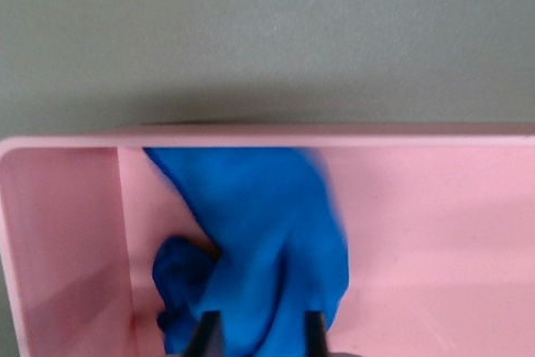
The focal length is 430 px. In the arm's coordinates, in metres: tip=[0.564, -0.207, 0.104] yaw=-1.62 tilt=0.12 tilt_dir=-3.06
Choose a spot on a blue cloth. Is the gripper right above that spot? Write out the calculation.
Blue cloth: at (254, 266)
Going straight down, the gripper lands at: (265, 272)
Offset right in the picture ≈ -0.006 m
Offset up in the picture ≈ 0.003 m
Picture right, in the arm's axes = (cos(yaw), sin(yaw)) = (cos(-1.62), sin(-1.62)) = (-0.049, -0.999)
Picture up, in the arm's axes = (-sin(yaw), cos(yaw)) = (0.999, -0.049)
Move = offset right * picture right + offset up * picture up = -0.006 * (-0.049, -0.999) + 0.003 * (0.999, -0.049) = (0.003, 0.006) m
Target = tip + move = (0.564, -0.207) + (0.003, 0.006) = (0.567, -0.201) m
Length of the move = sqrt(0.003^2 + 0.006^2) = 0.007 m
Lined up (within 0.02 m)? 0.007 < 0.02, so yes
